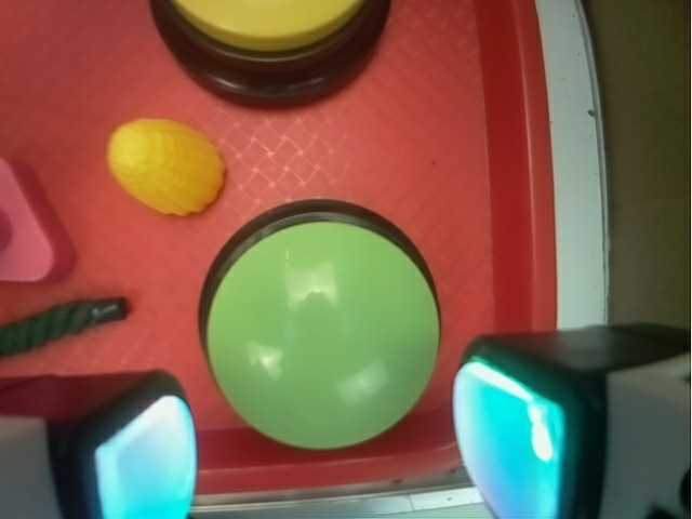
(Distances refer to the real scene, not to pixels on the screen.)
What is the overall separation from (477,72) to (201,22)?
104mm

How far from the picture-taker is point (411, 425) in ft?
0.463

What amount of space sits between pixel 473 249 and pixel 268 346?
0.294 feet

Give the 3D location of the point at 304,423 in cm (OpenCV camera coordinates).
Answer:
(-0.7, 4.8, 10.7)

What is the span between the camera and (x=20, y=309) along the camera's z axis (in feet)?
0.424

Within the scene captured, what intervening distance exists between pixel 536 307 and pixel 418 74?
99mm

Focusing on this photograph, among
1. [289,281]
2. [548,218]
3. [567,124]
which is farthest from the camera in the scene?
[567,124]

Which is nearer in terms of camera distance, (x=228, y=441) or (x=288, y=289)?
(x=288, y=289)

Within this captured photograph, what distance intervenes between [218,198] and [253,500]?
4.68 inches

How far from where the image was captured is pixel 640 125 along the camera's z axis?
133 millimetres

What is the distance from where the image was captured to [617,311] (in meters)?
0.152

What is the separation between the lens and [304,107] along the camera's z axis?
13.2cm

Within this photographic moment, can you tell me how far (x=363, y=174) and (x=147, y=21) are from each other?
3.93 inches

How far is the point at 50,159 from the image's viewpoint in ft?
0.414

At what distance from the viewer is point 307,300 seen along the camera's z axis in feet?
0.339

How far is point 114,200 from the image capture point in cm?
12.9

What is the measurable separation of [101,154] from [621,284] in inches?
8.73

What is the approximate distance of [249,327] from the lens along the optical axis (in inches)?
4.06

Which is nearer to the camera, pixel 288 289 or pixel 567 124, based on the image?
pixel 288 289

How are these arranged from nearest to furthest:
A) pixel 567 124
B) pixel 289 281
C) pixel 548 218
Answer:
pixel 289 281 → pixel 548 218 → pixel 567 124

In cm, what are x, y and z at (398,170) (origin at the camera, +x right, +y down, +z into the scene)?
(2.7, -3.6, 13.7)

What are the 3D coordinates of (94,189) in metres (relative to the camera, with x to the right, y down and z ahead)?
(-0.087, -0.028, 0.128)
